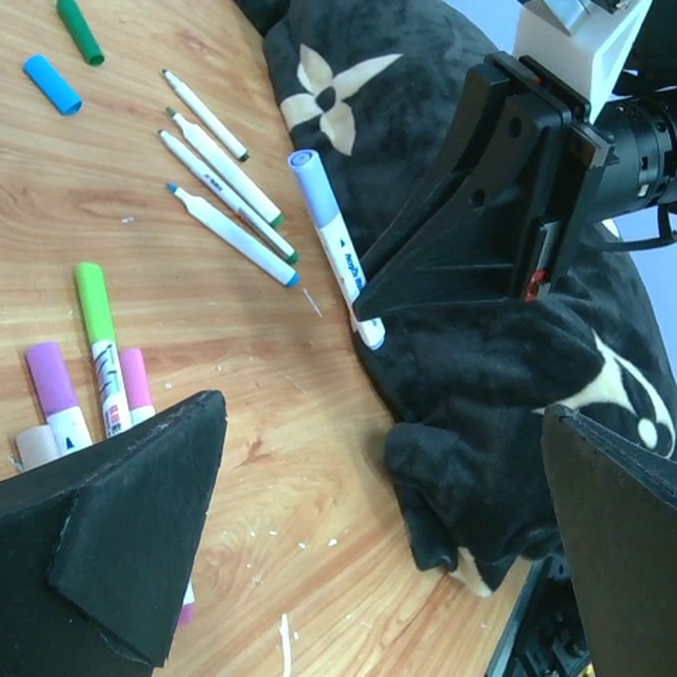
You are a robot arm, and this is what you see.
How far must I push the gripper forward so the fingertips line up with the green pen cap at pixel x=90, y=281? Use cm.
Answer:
10.2
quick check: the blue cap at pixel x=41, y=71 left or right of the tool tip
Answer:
left
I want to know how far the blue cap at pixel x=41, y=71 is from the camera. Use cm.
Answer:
29.8
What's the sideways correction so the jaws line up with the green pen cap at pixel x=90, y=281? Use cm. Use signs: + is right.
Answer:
-13.8
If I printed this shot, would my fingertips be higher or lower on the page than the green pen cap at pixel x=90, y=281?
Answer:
lower
